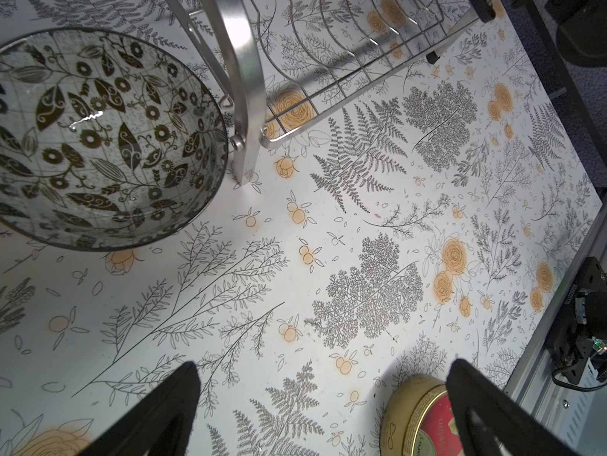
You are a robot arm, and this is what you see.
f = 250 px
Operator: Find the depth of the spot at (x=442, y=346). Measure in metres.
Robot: Maybe 0.268 m.
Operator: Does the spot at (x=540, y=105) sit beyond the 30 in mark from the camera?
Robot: no
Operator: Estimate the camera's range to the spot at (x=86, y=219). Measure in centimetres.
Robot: About 16.5 cm.
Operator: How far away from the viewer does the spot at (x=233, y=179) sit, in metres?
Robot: 0.222 m or so.
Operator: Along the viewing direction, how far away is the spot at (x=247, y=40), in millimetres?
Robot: I'd estimate 106 mm.
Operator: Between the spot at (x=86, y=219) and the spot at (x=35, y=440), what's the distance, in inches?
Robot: Best guess: 4.8 in.
